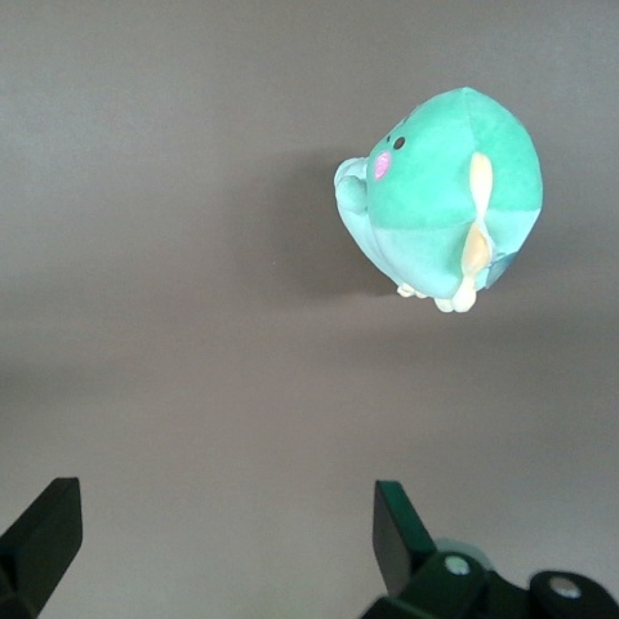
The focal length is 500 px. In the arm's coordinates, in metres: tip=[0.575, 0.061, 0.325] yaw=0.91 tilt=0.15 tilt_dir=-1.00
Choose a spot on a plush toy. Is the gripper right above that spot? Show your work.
Plush toy: pixel (440, 206)
Where the gripper would land: (266, 287)
Error right in the picture ≈ 0.105 m
Error up in the picture ≈ 0.083 m
Picture right, in the arm's axes = (cos(yaw), sin(yaw)) = (cos(0.91), sin(0.91)) = (0.614, 0.790)
Picture up, in the arm's axes = (-sin(yaw), cos(yaw)) = (-0.790, 0.614)
Move = error right × picture right + error up × picture up = 0.105 × (0.614, 0.790) + 0.083 × (-0.790, 0.614) = (-0.001, 0.134) m
New position = tip + move = (0.575, 0.061) + (-0.001, 0.134) = (0.574, 0.195) m
Length of the move = √((-0.001)² + 0.134²) = 0.134 m
Lined up (within 0.02 m)? 0.134 ≥ 0.02, so no
